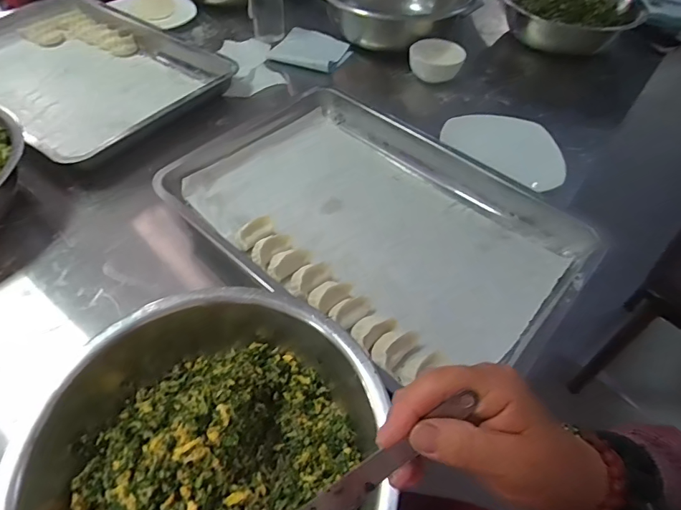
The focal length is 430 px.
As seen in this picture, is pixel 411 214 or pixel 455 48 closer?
pixel 411 214

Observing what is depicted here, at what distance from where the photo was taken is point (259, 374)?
1.327ft

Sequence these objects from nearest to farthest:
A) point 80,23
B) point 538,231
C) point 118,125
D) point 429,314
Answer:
1. point 429,314
2. point 538,231
3. point 118,125
4. point 80,23

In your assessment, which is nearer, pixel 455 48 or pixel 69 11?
pixel 455 48

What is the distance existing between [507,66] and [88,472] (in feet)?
3.399

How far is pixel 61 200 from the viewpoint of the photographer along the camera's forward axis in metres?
0.604

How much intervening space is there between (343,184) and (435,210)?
14.2 centimetres

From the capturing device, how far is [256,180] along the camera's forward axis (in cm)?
64.2

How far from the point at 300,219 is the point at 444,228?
198mm

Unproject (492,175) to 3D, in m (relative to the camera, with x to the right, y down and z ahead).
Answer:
(0.215, -0.112, 0.611)

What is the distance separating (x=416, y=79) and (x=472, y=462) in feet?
2.525

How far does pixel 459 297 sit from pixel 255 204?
30.8 centimetres

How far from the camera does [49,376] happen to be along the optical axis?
444mm

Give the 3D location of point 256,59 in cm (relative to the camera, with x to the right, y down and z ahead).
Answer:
(-16.4, -38.6, 85.3)

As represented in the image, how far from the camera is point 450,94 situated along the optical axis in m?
0.825

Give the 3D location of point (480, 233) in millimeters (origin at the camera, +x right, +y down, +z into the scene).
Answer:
(194, -29, 599)

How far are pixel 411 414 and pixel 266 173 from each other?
1.655 feet

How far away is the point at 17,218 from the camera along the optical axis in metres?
0.580

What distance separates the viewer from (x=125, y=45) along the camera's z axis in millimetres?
854

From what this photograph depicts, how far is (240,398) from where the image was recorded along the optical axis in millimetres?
366

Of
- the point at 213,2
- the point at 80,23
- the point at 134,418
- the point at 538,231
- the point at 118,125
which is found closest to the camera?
the point at 134,418

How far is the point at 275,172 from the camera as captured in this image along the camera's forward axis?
0.657 meters

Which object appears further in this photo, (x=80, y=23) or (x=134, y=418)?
(x=80, y=23)
